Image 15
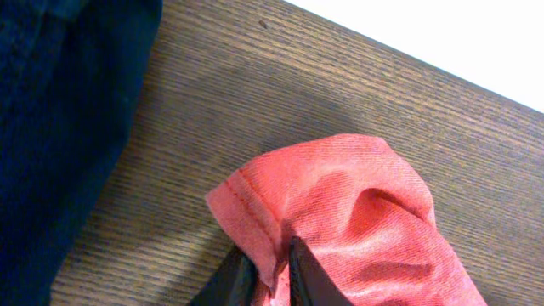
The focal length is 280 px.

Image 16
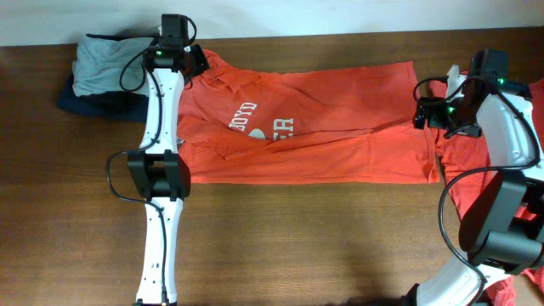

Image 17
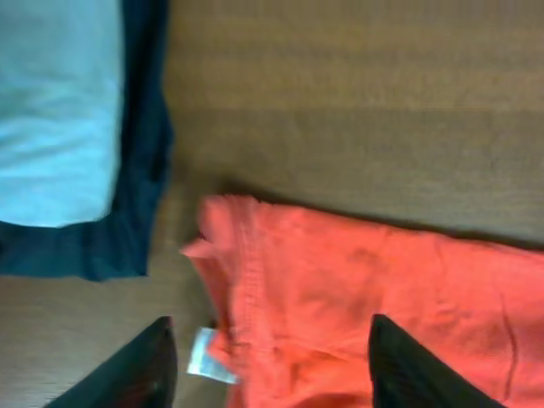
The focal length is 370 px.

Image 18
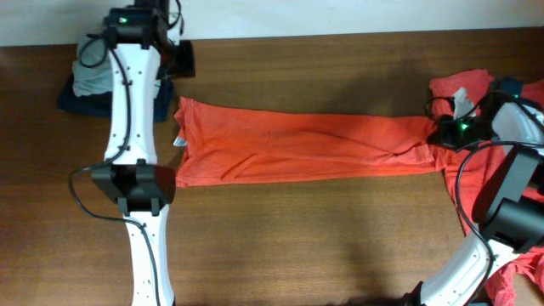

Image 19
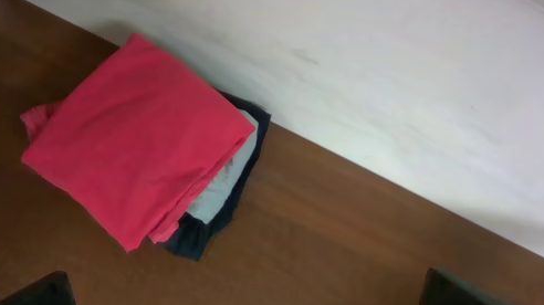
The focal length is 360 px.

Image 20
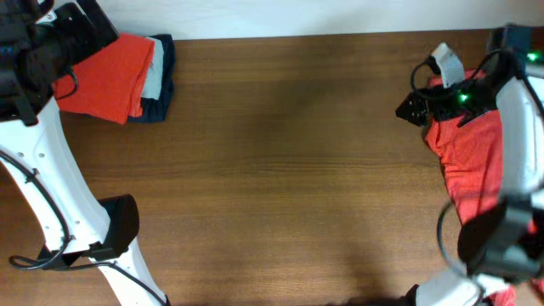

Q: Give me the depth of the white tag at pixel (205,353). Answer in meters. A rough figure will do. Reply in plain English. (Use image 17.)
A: 0.28 m.
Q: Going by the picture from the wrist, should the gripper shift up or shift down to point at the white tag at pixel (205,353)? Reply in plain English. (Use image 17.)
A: Camera frame says down.
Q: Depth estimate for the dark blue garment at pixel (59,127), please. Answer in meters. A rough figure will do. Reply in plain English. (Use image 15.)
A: 0.08 m from the camera.
